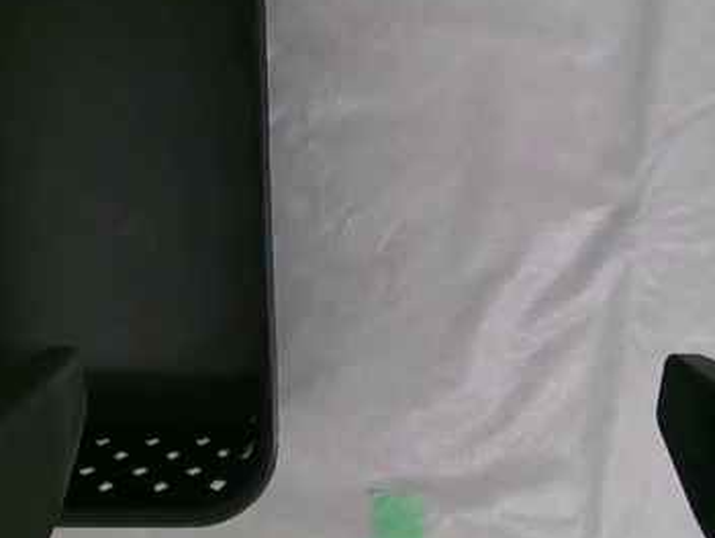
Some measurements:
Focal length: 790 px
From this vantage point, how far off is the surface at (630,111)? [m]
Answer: about 0.277 m
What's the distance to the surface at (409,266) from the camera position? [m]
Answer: about 0.289 m
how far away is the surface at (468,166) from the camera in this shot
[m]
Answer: about 0.281 m
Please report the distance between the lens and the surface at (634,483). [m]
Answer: about 0.309 m
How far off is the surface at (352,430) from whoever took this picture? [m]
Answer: about 0.303 m
